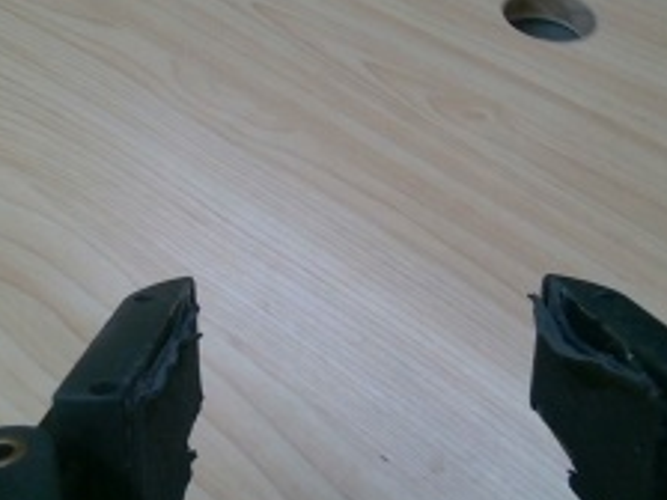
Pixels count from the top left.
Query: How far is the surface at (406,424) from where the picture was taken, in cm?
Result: 20.5 centimeters
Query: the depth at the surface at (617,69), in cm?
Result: 32.7 centimeters
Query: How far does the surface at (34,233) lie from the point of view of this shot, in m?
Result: 0.245 meters
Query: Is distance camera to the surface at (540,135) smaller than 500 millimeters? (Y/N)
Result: Y
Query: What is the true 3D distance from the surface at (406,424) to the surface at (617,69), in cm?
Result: 22.2 centimeters
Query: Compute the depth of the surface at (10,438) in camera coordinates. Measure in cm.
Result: 6.7 centimeters
